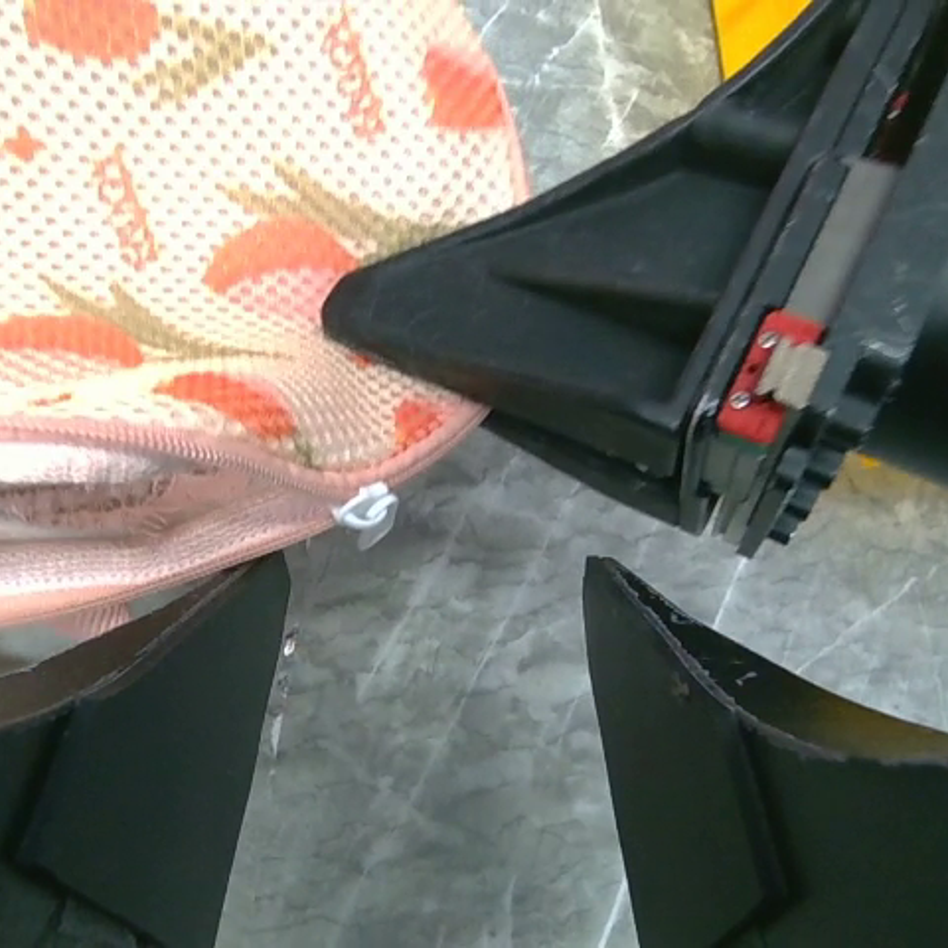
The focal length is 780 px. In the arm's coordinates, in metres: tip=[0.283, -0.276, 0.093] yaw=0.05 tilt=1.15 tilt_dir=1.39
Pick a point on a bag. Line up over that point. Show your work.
Bag: pixel (107, 202)
Going straight down, the gripper lands at: (315, 592)
Error right in the picture ~ -0.064 m
Error up in the picture ~ 0.065 m
Picture right, in the arm's axes = (cos(yaw), sin(yaw)) = (cos(0.05), sin(0.05)) = (0.999, 0.050)
Picture up, in the arm's axes = (-sin(yaw), cos(yaw)) = (-0.050, 0.999)
Move = error right * picture right + error up * picture up = -0.064 * (0.999, 0.050) + 0.065 * (-0.050, 0.999) = (-0.067, 0.062) m
Target = tip + move = (0.283, -0.276) + (-0.067, 0.062) = (0.216, -0.214) m
Length of the move = sqrt((-0.067)**2 + 0.062**2) = 0.091 m
Lined up before the move (within 0.02 m)? 0.091 >= 0.02, so no
